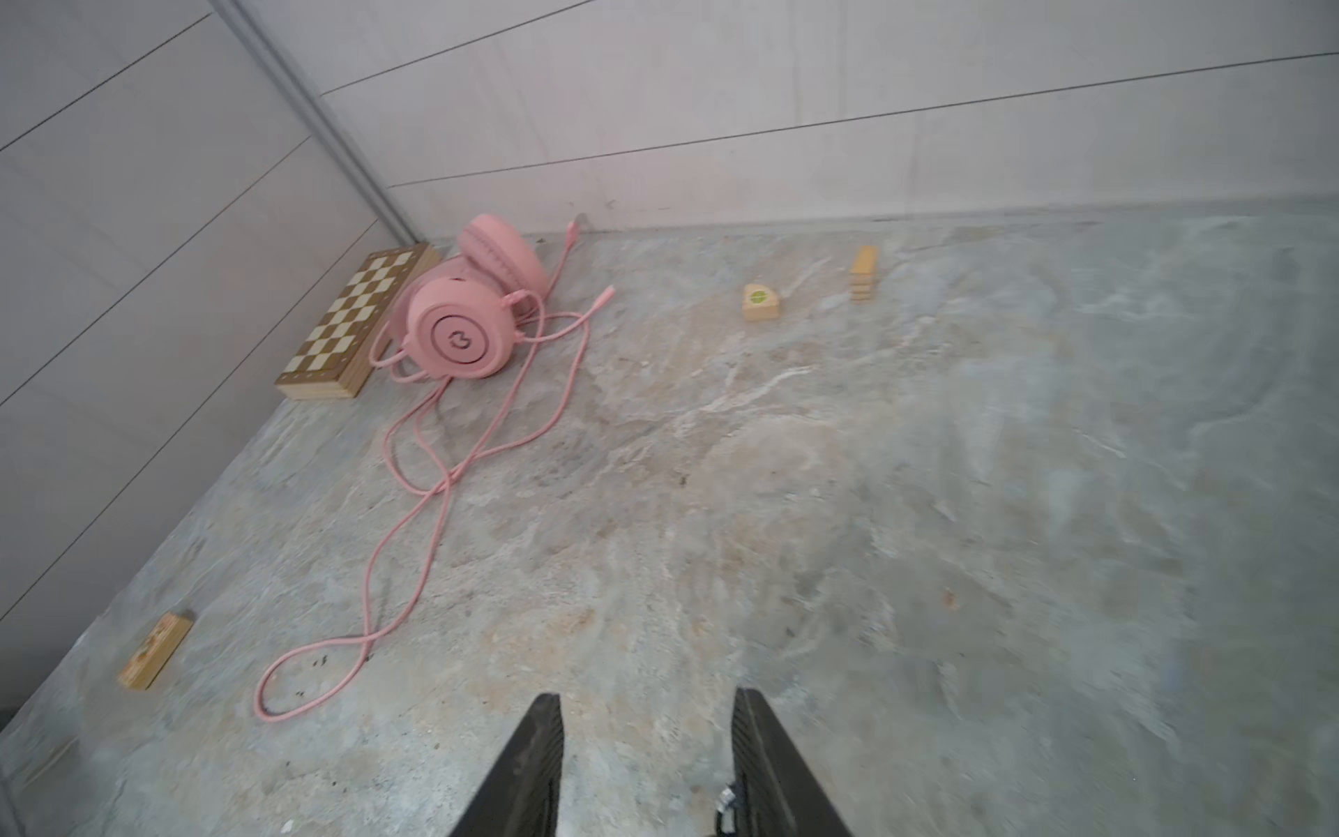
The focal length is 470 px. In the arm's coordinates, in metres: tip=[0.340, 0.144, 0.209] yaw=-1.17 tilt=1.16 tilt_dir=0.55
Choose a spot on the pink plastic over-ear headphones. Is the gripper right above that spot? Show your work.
Pink plastic over-ear headphones: pixel (462, 312)
Where the gripper would land: (765, 794)
Offset right in the picture ≈ -0.214 m
Offset up in the picture ≈ 0.352 m
Picture right, in the arm's axes = (cos(yaw), sin(yaw)) = (cos(-1.17), sin(-1.17)) = (0.390, -0.921)
Picture up, in the arm's axes = (-sin(yaw), cos(yaw)) = (0.921, 0.390)
Move = offset right * picture right + offset up * picture up = -0.214 * (0.390, -0.921) + 0.352 * (0.921, 0.390) = (0.241, 0.334) m
New position = tip + move = (0.340, 0.144) + (0.241, 0.334) = (0.581, 0.478) m
Distance to move = sqrt(0.241^2 + 0.334^2) = 0.412 m
Lined up (within 0.02 m)? 0.412 >= 0.02, so no
